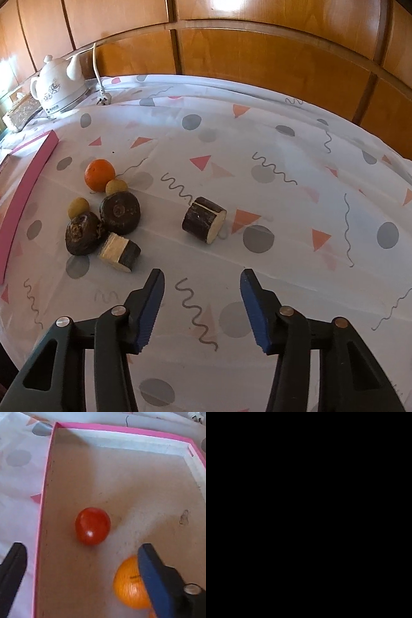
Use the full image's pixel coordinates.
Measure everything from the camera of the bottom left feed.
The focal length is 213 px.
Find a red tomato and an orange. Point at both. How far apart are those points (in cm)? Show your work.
Red tomato: at (93, 526), depth ≈ 16.3 cm
Orange: at (130, 586), depth ≈ 12.7 cm
Gap across the image ≈ 4.2 cm
Depth gap = 16.3 - 12.7 = 3.6 cm
Straight-line distance = √(gap across the image² + depth gap²) = √(4.2² + 3.6²) = 5.5 cm
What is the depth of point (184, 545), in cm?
18.3
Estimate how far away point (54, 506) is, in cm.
19.5
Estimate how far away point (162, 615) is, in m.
0.07
